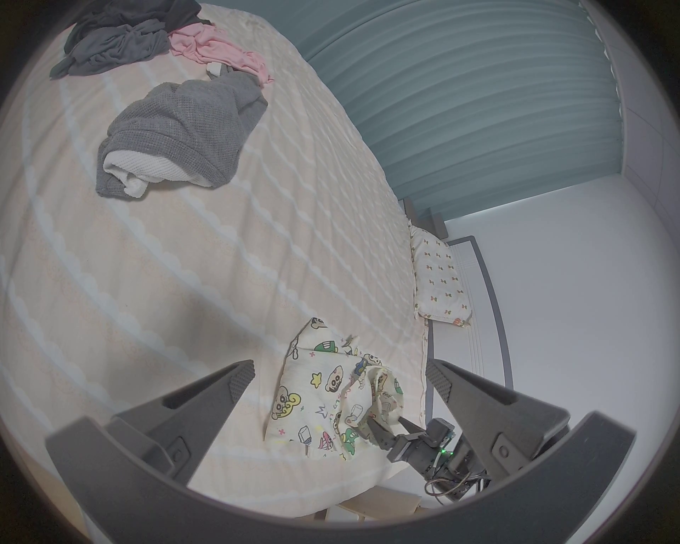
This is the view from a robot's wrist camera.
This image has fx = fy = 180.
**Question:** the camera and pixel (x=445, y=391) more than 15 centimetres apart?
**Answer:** no

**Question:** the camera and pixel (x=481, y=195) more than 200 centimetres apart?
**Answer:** no

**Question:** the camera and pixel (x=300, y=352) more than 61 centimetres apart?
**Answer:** no

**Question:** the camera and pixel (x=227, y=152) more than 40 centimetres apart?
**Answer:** no

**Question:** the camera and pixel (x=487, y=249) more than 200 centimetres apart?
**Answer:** no

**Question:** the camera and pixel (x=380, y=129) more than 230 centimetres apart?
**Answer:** no

